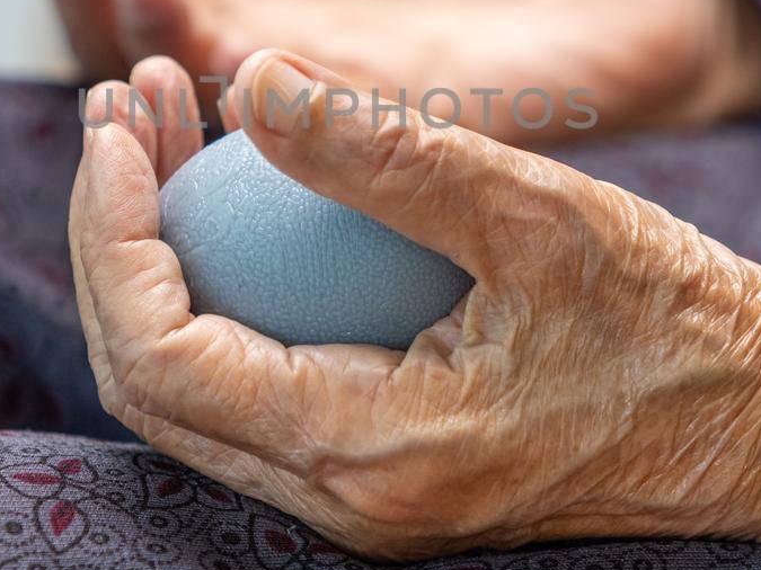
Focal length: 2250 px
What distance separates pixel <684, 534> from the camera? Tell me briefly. Estimated at 40.8 centimetres.
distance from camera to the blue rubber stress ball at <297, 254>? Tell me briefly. Close to 40.3 centimetres.
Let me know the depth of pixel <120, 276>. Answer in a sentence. It's about 39.7 centimetres away.
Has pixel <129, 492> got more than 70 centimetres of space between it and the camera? No
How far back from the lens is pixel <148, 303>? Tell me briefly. Somewhere near 39.2 centimetres.
